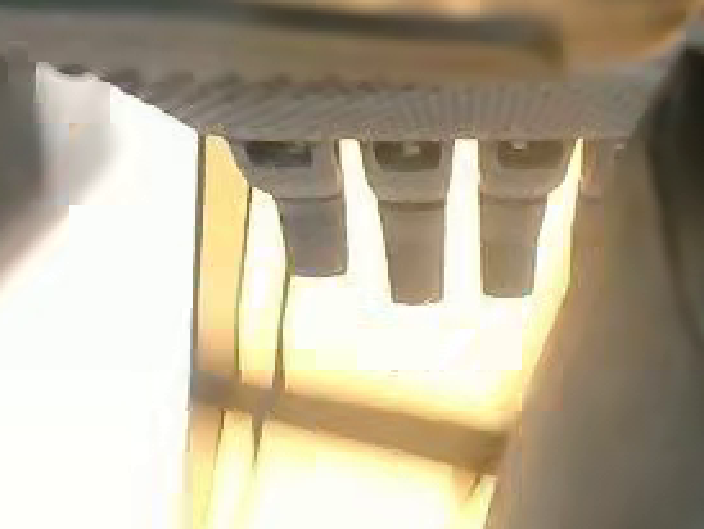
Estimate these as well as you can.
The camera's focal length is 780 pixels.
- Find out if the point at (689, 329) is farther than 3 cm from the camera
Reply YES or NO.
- YES
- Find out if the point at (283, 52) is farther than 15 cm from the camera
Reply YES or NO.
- NO
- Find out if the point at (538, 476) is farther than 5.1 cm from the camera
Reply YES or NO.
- YES
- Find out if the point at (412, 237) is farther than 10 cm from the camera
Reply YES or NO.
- YES
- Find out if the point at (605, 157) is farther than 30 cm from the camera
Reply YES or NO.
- NO
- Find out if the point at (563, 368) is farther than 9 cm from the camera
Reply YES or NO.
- NO
